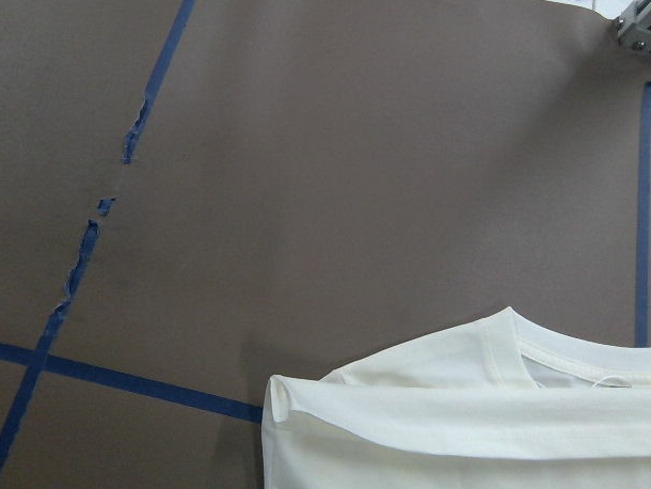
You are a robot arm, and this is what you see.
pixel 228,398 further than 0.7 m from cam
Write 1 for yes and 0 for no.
0

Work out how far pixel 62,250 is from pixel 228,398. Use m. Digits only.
0.150

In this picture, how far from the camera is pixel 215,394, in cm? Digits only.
31.6

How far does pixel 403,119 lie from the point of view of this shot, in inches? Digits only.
15.6

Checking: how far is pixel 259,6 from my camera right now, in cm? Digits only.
41.4

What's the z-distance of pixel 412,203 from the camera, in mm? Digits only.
373

